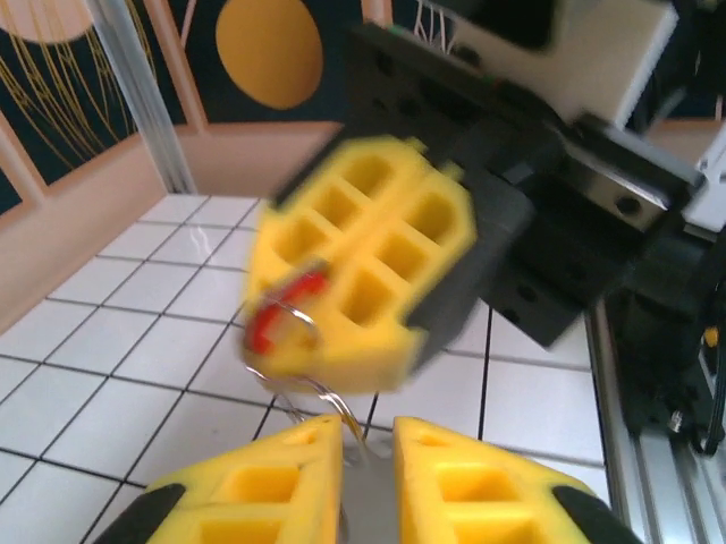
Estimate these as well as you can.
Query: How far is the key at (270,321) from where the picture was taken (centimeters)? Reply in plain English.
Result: The z-distance from the camera to the key at (270,321) is 9.6 cm.
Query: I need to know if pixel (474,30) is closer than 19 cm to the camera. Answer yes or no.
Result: yes
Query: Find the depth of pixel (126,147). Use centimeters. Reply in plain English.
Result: The distance between the lens and pixel (126,147) is 78.1 cm.
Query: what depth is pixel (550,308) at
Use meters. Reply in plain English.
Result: In this image, the depth of pixel (550,308) is roughly 0.136 m.
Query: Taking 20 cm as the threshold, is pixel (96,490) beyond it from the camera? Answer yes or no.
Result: yes
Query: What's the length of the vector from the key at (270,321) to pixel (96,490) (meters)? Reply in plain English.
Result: Pixel (96,490) lies at a distance from the key at (270,321) of about 0.407 m.
